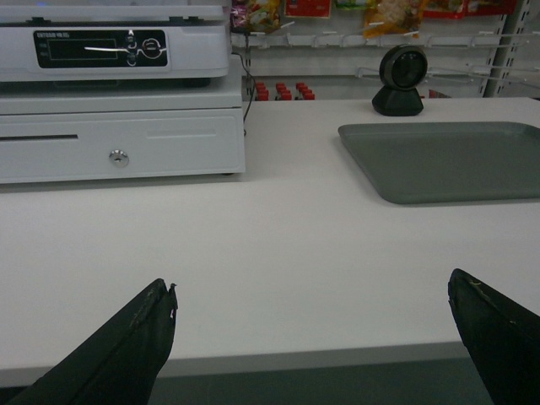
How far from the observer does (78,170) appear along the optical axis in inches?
16.34

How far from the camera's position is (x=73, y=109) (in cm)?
38.4

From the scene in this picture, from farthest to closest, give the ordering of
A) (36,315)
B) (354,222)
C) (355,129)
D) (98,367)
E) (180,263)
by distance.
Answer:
(355,129)
(354,222)
(180,263)
(36,315)
(98,367)

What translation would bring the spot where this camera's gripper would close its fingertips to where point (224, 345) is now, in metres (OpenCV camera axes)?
(-0.043, 0.072, 0.133)

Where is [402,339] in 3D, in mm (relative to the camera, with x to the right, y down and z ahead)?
(89, 91, 235)

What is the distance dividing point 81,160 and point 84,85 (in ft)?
0.293

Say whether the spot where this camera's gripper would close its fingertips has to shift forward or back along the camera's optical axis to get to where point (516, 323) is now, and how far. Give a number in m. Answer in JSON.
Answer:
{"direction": "back", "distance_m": 0.025}

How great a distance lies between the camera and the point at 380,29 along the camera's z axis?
117.5cm

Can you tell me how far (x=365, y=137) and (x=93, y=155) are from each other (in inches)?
16.70

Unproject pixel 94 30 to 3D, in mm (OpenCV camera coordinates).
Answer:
(-189, -186, 355)

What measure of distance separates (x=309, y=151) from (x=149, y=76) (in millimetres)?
265

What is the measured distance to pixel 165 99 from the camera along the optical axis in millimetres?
386

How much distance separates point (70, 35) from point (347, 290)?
37.6cm

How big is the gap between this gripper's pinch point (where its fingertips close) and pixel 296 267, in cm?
20.5

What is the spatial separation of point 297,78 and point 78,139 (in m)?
1.021

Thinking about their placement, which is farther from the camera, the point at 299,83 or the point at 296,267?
the point at 299,83

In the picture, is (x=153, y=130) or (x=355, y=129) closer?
(x=153, y=130)

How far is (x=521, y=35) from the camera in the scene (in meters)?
1.226

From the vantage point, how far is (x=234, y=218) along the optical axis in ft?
1.222

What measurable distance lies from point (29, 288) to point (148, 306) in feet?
0.878

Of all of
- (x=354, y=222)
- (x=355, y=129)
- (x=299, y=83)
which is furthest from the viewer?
(x=299, y=83)

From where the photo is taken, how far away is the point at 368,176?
1.471 ft

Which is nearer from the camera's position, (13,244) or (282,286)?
(282,286)

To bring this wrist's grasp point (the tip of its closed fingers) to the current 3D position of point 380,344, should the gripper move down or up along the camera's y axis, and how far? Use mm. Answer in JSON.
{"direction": "down", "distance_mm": 71}

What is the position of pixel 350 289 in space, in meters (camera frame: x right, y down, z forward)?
(0.062, 0.067, 0.279)

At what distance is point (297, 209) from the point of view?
0.390 metres

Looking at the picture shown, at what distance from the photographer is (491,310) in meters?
0.082
